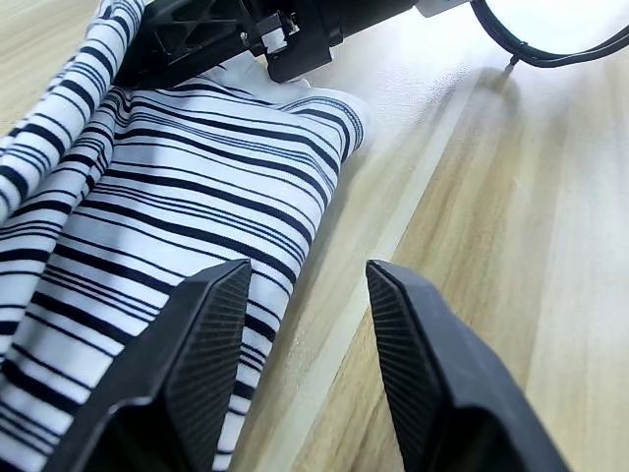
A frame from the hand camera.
* **farther from camera (the spot at pixel 586,169 vs the spot at pixel 63,105):** The spot at pixel 586,169.
* **the spot at pixel 122,168 camera distance:** 118 mm.
* **estimated depth of the spot at pixel 36,264:** 86 mm.
* **distance the spot at pixel 63,105 to the spot at pixel 36,264:** 48 mm.
* **the spot at pixel 27,235 depth value:** 87 mm.
* **the spot at pixel 52,153-to-spot at pixel 72,18 depth gap:** 127 mm.
